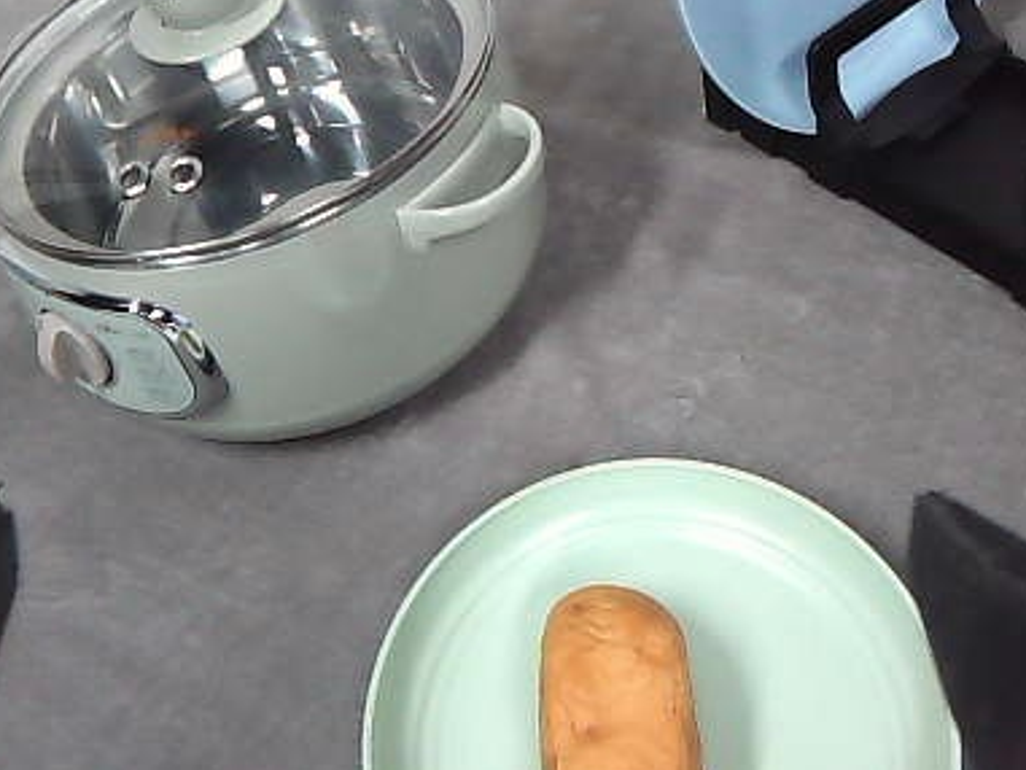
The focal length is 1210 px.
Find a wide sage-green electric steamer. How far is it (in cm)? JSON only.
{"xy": [281, 249], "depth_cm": 46.4}
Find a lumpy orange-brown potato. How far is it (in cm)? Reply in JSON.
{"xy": [623, 722], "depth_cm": 38.6}
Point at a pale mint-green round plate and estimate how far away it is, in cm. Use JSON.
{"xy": [467, 663], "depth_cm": 45.8}
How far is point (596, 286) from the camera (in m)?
0.589
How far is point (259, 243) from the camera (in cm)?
46.2
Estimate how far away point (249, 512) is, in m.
0.541
